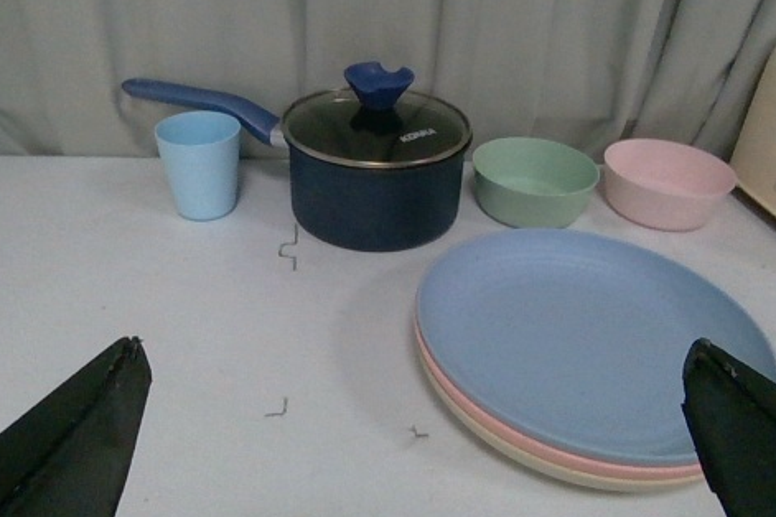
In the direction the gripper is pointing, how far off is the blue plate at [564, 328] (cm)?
29.1 centimetres
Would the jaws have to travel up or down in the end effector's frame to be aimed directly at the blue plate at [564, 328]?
Down
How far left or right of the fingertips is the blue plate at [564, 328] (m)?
Right: 0.153 metres
